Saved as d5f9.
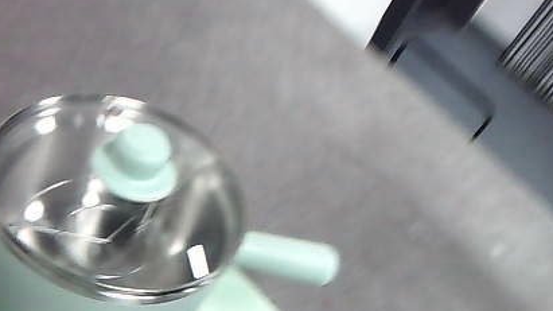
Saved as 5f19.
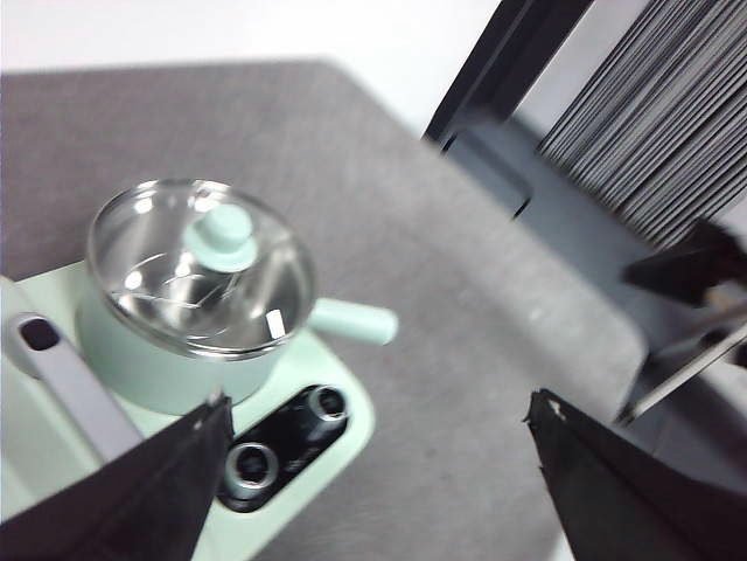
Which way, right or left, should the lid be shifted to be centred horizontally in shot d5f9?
right
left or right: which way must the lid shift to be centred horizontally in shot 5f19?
right
